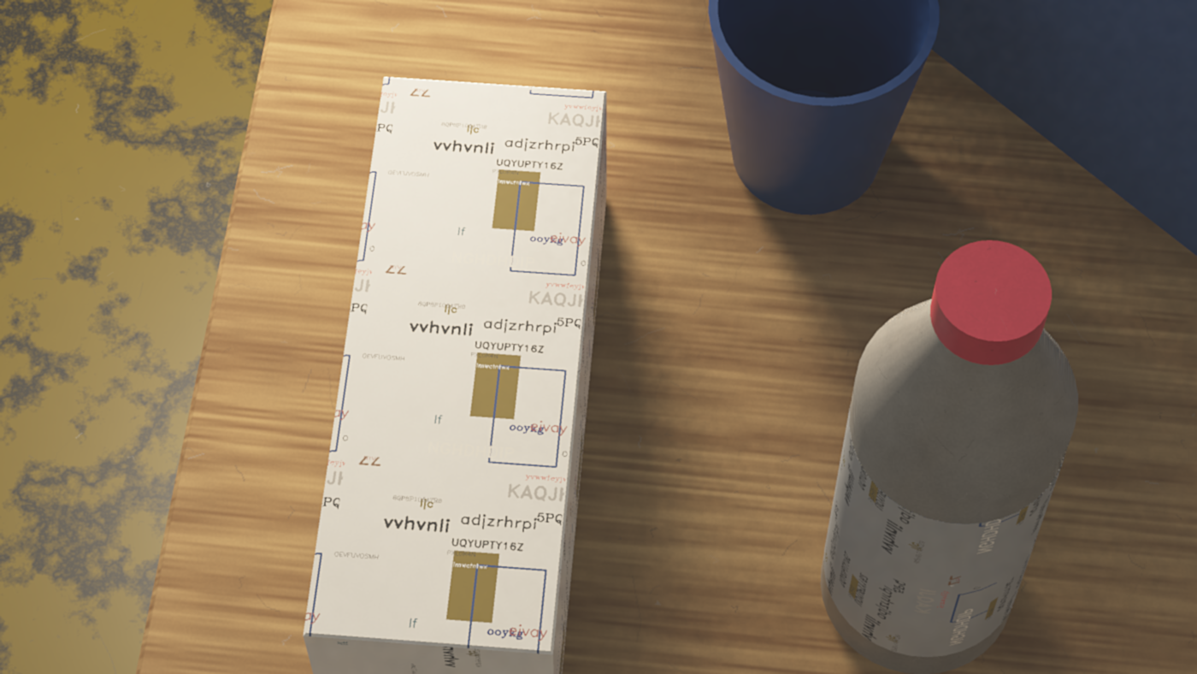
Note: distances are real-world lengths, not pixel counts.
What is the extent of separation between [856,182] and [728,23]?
0.072 metres

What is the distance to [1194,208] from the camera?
2.924 feet

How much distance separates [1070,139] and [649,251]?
15.2 centimetres

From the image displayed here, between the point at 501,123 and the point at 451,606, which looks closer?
the point at 451,606

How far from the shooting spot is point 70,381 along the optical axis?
156.8 cm

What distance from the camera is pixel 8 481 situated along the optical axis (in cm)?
153.7

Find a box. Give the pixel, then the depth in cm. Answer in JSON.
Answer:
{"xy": [463, 385], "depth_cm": 81.1}

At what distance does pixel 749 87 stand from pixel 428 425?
15.2cm

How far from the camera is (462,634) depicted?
30.40 inches

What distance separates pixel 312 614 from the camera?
77.5 centimetres

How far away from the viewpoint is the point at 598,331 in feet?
2.938

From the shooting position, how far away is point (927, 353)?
703 millimetres

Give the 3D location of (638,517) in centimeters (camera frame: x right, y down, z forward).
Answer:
(1.3, 5.9, 86.2)

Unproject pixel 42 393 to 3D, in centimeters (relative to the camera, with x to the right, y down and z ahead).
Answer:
(-32.9, 3.3, 156.4)

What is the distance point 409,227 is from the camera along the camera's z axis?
838 mm

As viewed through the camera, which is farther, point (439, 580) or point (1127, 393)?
point (1127, 393)

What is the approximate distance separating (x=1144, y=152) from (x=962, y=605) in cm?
19.1

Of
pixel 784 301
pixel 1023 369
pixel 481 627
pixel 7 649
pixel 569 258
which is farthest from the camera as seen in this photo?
pixel 7 649
